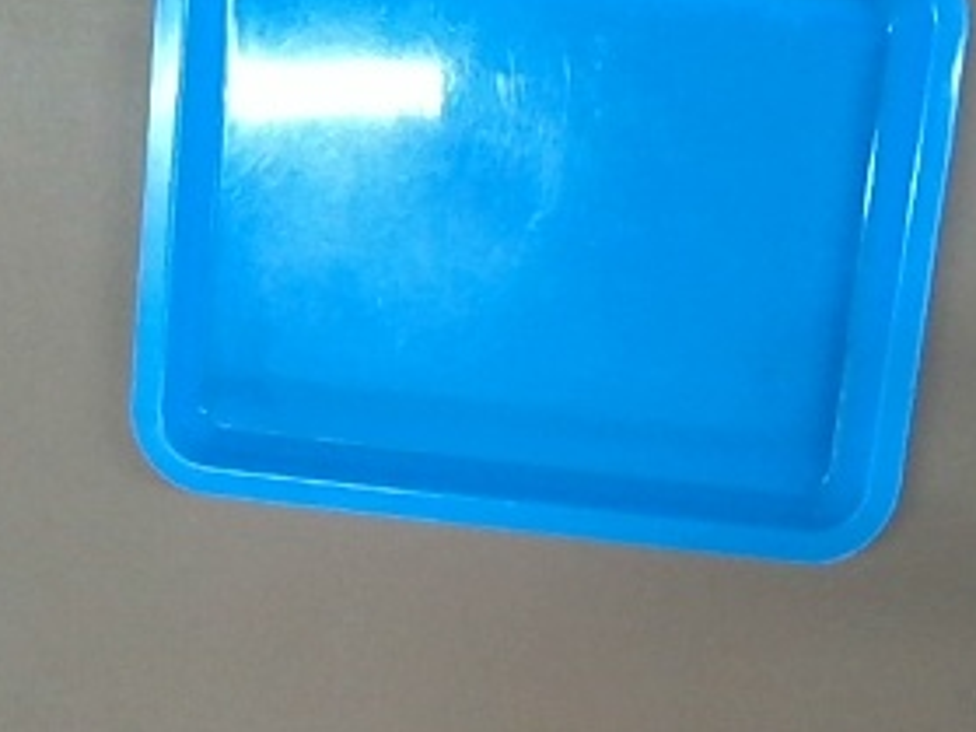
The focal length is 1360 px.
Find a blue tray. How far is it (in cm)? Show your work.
Position in the image: (547, 197)
Endpoints: (148, 171), (931, 255)
Apparent size = √((931 - 148)² + (255 - 171)²) = 787 px
True size ≈ 33.3 cm
Depth = focal length × true size / apparent size = 1360 × 33.3 / 787 = 57.5 cm
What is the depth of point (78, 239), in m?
0.61
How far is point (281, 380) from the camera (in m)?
0.61
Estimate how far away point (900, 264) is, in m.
0.57
